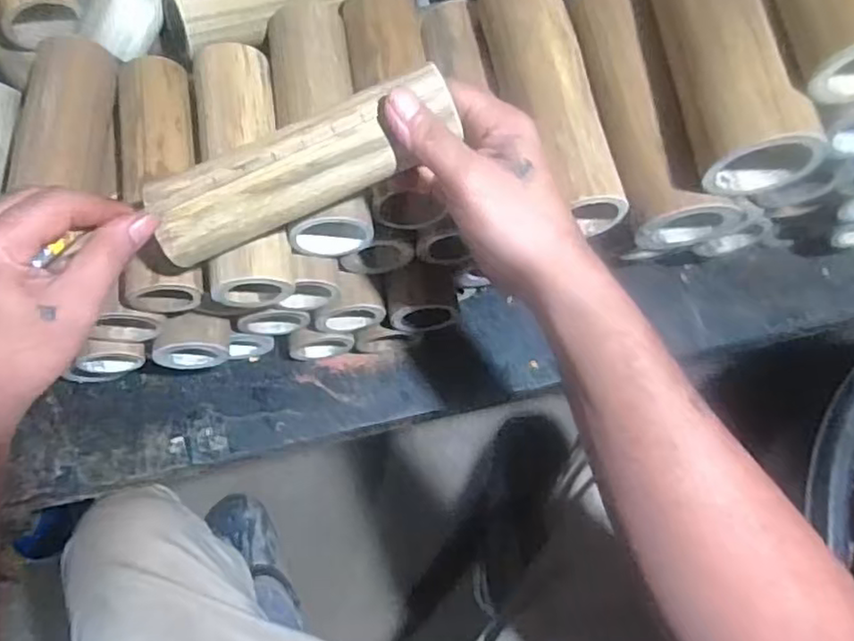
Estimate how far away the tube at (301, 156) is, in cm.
36.1
